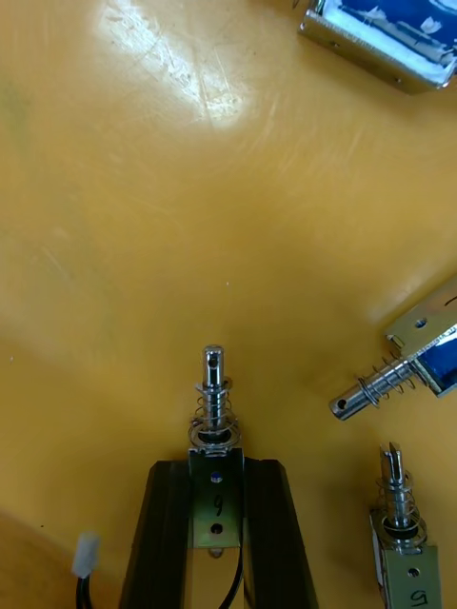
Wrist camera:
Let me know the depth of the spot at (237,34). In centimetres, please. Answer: I'd estimate 8.1 centimetres.
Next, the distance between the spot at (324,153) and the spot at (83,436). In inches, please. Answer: Approximately 3.9 inches.
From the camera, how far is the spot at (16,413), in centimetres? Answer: I'd say 10.4 centimetres.
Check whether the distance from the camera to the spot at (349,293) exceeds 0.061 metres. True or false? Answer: true
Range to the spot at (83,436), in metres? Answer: I'd estimate 0.105 metres.
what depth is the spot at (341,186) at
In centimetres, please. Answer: Looks like 8.8 centimetres.
